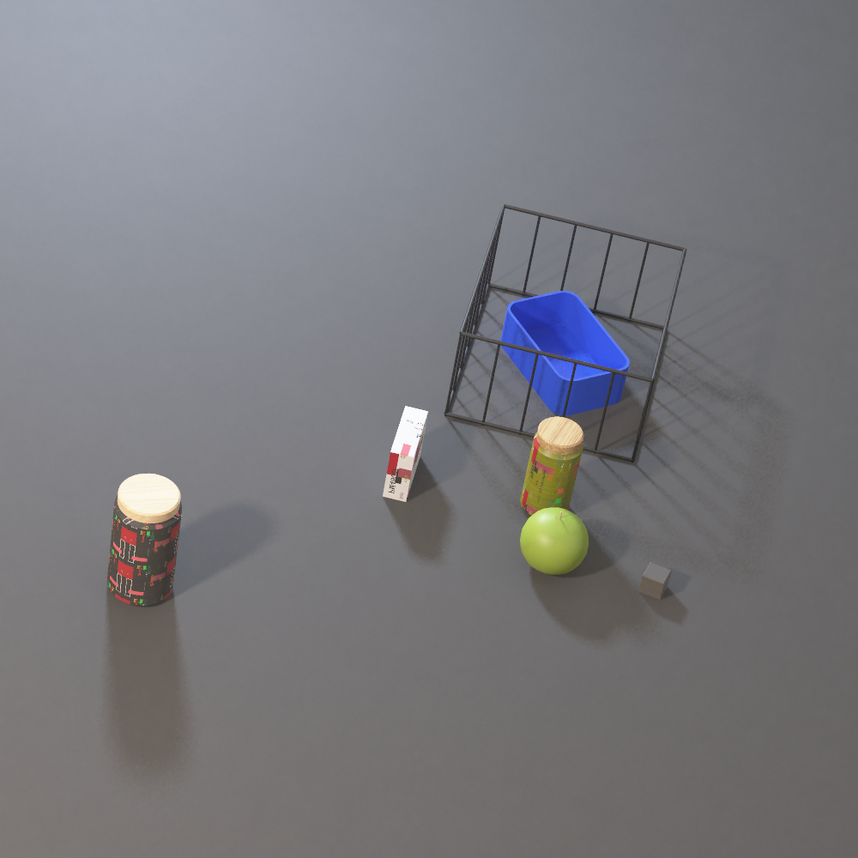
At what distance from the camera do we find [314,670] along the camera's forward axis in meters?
3.300

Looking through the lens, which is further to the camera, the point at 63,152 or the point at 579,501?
the point at 63,152

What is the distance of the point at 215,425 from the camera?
3591 mm

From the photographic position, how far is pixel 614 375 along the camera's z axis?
11.704 feet

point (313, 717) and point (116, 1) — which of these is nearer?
point (313, 717)

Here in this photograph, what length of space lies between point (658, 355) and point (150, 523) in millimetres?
717

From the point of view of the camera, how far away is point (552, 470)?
11.428 ft

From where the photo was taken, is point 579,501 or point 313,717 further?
point 579,501

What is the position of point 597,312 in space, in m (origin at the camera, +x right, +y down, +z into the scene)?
(0.225, -0.155, 3.862)

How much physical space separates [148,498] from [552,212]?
98.1 centimetres

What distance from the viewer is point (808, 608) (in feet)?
11.458

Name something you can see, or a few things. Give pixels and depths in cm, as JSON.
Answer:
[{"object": "bin", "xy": [568, 337], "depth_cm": 381.4}, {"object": "jar", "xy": [552, 465], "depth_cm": 347.8}]

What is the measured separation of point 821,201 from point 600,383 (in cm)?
62.2

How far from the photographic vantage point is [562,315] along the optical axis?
3.819 metres

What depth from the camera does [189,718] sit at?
321.8cm

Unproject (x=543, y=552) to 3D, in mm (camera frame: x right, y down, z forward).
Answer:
(136, 147, 3427)

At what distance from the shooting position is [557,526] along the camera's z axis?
3429 millimetres

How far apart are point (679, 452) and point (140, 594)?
759 millimetres
